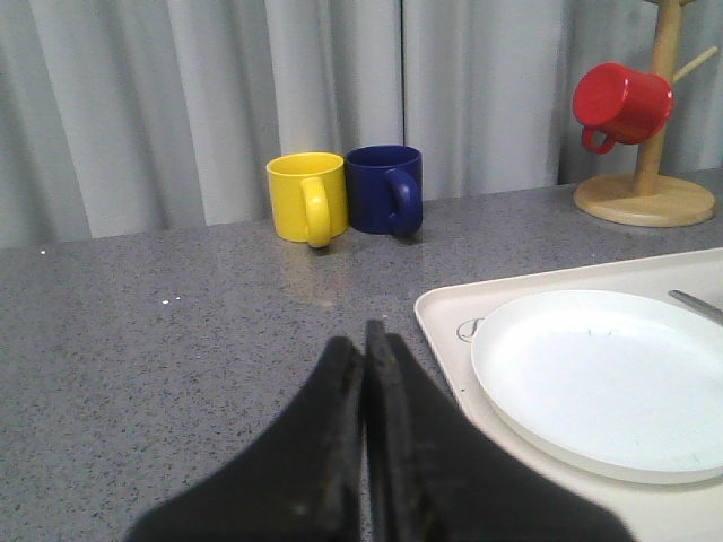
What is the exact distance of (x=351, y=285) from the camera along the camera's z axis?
1.736ft

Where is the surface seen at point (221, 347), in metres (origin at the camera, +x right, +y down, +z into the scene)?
(-0.114, 0.082, 0.450)

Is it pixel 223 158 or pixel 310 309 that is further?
pixel 223 158

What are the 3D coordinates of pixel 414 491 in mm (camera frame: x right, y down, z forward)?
(6, 30, 67)

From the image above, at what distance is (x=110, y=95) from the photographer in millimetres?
619

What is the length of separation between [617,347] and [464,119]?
0.37m

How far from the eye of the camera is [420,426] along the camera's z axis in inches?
3.03

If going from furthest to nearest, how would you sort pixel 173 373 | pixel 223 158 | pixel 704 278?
pixel 223 158 → pixel 704 278 → pixel 173 373

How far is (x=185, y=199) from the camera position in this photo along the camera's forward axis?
70.0cm

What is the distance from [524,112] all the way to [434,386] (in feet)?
2.14

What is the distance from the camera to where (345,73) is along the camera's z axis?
663mm

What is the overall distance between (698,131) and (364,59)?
45.6cm

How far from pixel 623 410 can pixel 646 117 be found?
332 millimetres

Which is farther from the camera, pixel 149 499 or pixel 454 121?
pixel 454 121

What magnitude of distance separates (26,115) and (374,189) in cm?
41.2

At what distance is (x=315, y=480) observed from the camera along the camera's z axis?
2.49 inches

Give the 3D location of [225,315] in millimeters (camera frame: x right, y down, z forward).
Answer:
(-122, 62, 493)

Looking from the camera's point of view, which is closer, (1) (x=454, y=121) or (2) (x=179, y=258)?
(2) (x=179, y=258)

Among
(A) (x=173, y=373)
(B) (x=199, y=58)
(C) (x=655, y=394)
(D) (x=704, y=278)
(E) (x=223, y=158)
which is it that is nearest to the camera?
(C) (x=655, y=394)

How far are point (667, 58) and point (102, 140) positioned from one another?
619 mm

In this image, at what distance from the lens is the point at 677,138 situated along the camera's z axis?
2.442 feet

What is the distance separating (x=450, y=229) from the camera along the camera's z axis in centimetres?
63.0

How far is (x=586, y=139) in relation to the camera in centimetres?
60.1
